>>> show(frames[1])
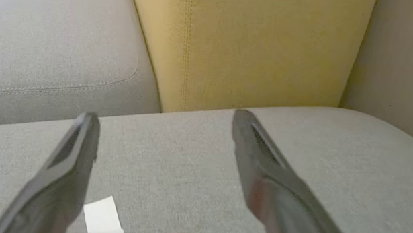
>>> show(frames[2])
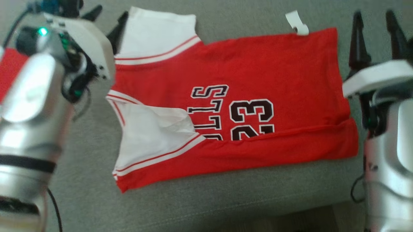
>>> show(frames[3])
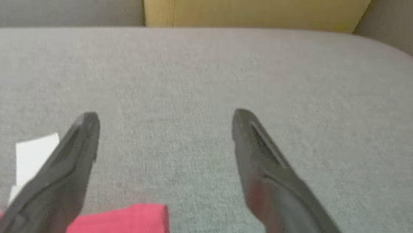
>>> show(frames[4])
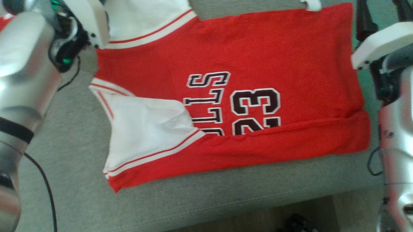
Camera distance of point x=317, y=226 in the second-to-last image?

Point x=317, y=226 in the second-to-last image sits about 73 mm away.

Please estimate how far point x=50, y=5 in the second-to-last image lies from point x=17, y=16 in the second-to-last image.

45 mm

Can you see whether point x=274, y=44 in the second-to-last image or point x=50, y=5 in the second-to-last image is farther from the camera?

Probably point x=50, y=5 in the second-to-last image.

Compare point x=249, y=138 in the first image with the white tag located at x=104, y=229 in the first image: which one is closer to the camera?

Point x=249, y=138 in the first image is nearer.

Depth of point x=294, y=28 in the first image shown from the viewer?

The camera is 484 mm from point x=294, y=28 in the first image shown.

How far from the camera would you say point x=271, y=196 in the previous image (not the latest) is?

Somewhere near 82 mm.

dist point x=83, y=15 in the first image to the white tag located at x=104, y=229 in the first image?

roughly 581 mm

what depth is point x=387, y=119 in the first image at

That's 543 mm.

